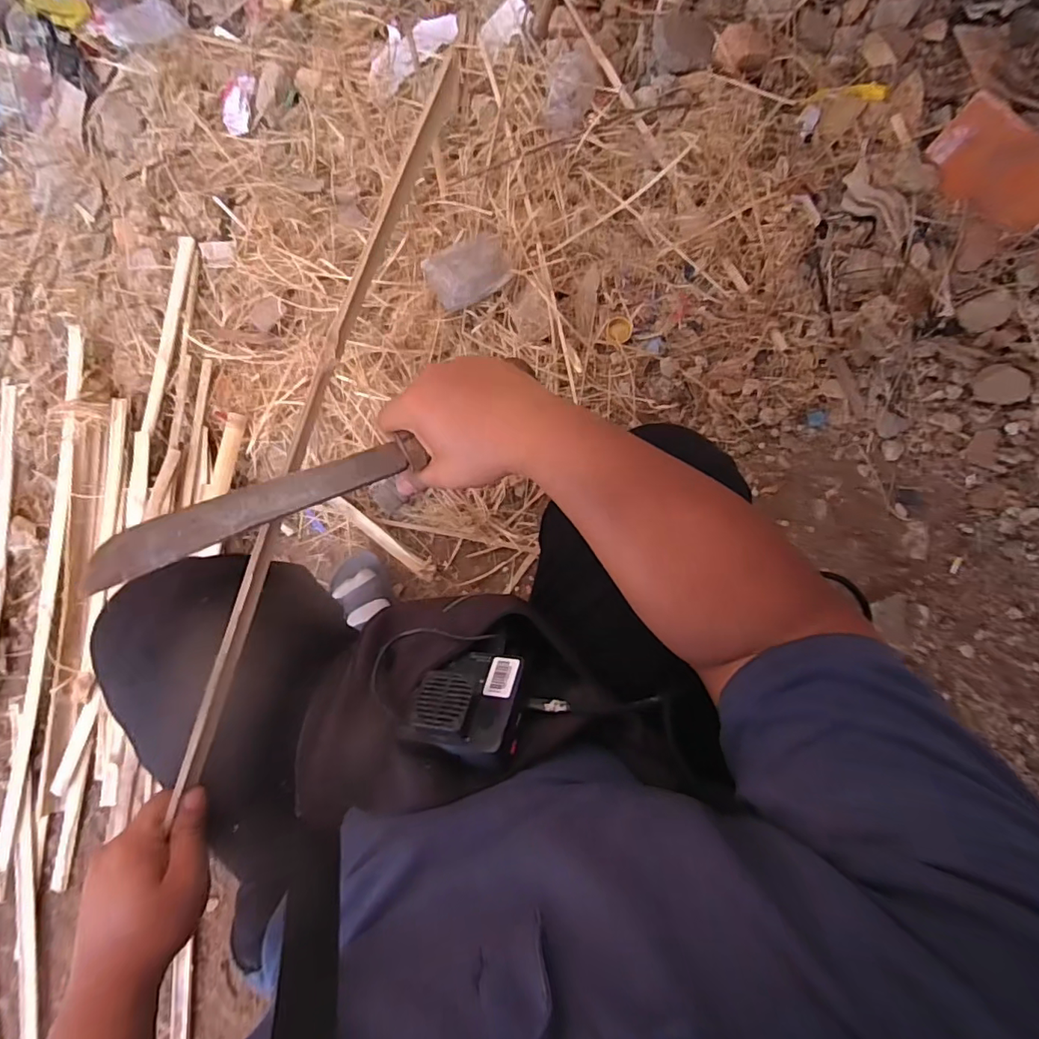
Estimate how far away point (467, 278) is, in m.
0.774
